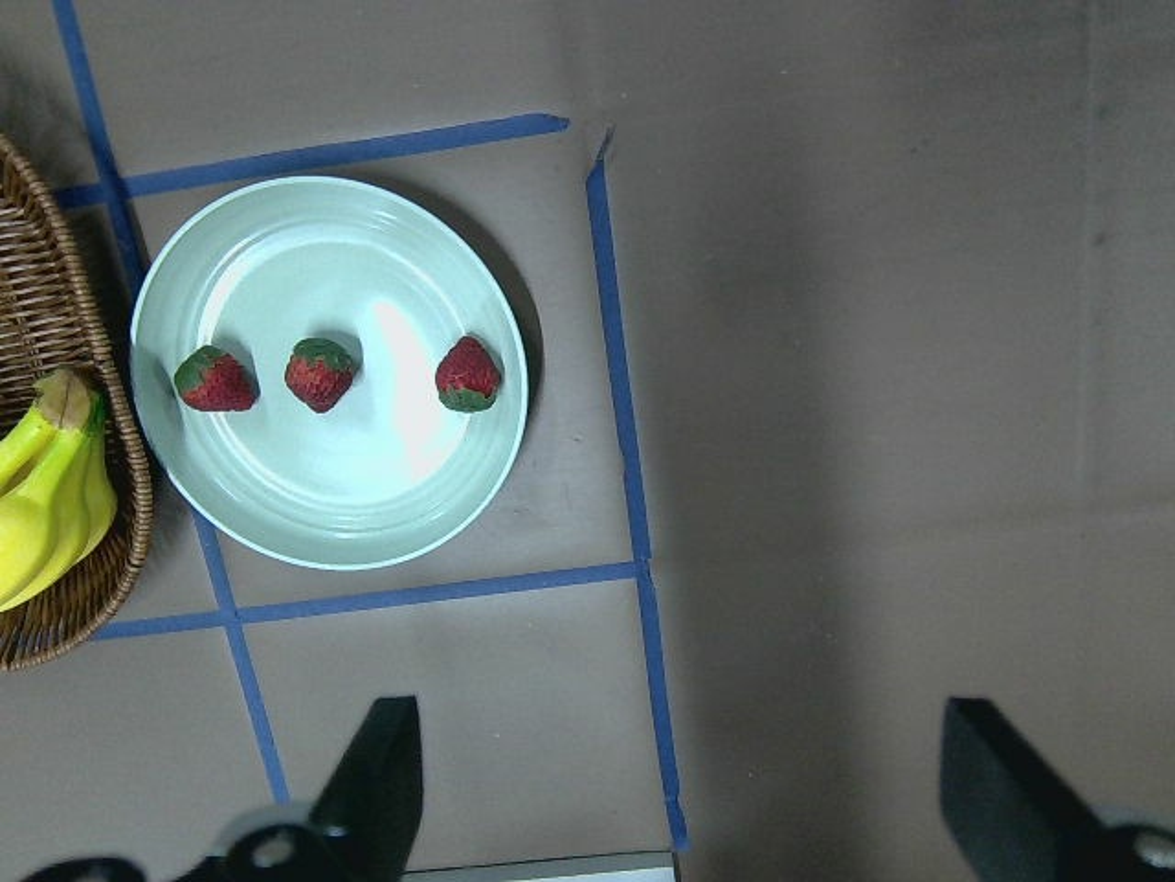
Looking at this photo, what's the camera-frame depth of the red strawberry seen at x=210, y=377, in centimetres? Roughly 41.0 centimetres.
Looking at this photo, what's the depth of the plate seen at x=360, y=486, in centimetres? Roughly 45.4 centimetres.
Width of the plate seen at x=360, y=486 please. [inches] My estimate is 7.7 inches.
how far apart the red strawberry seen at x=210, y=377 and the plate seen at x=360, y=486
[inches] Approximately 3.6 inches.
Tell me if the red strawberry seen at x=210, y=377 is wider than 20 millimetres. Yes
